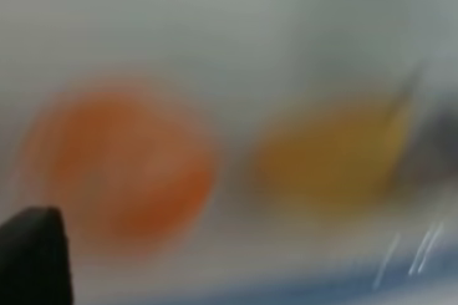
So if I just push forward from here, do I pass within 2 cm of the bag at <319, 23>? No.
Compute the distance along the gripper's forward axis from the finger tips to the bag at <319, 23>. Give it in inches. 11.4 in.
